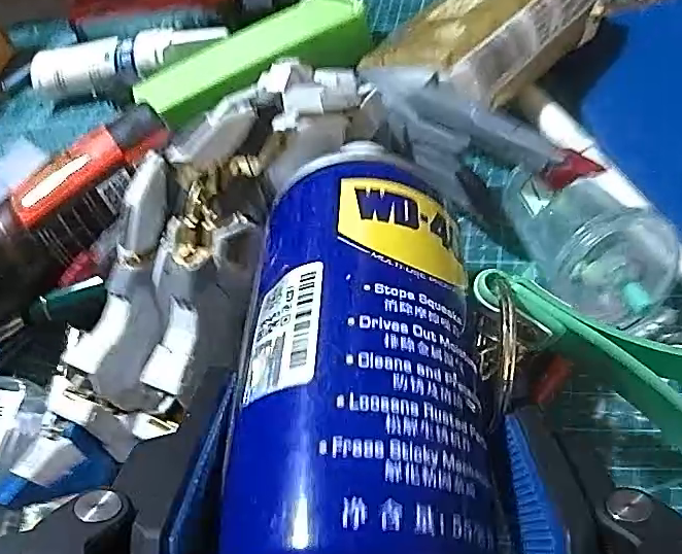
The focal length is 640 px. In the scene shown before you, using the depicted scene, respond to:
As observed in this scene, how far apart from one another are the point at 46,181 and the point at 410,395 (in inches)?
5.71

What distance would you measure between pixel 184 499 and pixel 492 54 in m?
0.153

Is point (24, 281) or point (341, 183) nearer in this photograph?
point (341, 183)

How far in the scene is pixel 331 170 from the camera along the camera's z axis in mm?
125

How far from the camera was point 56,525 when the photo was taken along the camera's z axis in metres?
0.075

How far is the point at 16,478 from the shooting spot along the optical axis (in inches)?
5.21

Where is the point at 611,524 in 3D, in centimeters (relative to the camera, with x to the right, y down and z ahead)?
(3.6, 3.4, 7.5)

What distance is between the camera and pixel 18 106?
0.300 m

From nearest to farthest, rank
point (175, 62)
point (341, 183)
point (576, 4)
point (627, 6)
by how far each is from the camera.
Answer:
point (341, 183)
point (576, 4)
point (627, 6)
point (175, 62)

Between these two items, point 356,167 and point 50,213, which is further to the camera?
point 50,213

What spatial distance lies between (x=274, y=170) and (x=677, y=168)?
0.117m

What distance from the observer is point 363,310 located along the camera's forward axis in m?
0.100

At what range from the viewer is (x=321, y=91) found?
17.3cm

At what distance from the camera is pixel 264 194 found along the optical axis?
14.6 cm

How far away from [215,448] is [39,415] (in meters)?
0.094

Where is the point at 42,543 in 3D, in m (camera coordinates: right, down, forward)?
(-0.039, 0.035, 0.071)

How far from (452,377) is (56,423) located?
103 mm

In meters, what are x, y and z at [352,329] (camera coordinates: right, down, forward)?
(0.002, 0.008, 0.098)

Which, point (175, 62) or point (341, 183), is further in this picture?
point (175, 62)

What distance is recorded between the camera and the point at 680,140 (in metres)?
0.172

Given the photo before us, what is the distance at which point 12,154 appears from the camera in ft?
0.842

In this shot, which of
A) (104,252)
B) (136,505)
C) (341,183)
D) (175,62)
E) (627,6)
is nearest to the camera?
(136,505)

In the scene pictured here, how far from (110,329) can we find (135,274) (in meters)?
0.015
